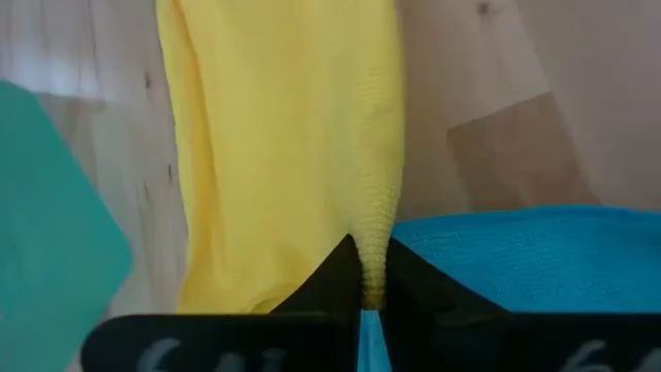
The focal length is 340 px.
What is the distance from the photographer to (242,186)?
0.20m

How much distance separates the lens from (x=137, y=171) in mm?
248

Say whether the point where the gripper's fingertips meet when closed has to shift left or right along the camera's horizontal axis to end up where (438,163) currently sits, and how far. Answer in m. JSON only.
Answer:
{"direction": "right", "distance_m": 0.040}

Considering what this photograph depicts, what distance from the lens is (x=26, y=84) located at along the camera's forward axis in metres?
0.33

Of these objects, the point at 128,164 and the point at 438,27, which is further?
the point at 128,164

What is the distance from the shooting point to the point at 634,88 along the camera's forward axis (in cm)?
13.0

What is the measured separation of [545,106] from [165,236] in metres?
0.23

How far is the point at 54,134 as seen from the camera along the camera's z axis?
0.980ft

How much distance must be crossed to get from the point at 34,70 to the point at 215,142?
0.26 m

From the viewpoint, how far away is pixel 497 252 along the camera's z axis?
136 millimetres

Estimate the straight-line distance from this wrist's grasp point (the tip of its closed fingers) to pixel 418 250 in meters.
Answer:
0.04

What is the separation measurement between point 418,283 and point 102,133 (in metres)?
0.29

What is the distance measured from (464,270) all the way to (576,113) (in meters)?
0.08

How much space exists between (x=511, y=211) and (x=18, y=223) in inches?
16.12

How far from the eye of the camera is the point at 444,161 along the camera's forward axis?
0.16m

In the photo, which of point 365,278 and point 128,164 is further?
point 128,164

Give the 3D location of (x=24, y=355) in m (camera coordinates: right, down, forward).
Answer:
(-0.269, 0.145, 0.289)

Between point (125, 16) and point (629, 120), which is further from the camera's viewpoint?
point (125, 16)

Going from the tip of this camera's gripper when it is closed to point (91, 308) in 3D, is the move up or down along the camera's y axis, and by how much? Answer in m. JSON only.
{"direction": "down", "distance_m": 0.073}

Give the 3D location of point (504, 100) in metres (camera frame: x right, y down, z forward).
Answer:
(0.077, -0.040, 0.149)

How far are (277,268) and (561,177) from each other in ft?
0.46

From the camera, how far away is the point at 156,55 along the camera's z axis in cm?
25.0

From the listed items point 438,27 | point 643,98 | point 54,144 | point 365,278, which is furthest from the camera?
point 54,144

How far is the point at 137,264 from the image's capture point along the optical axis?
0.24m

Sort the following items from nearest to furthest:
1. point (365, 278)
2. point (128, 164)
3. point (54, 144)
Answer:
point (365, 278) → point (128, 164) → point (54, 144)

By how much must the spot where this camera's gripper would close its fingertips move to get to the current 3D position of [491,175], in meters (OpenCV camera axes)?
(0.060, -0.025, 0.040)

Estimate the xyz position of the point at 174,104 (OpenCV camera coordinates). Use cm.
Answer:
(-10.7, -5.6, 22.2)
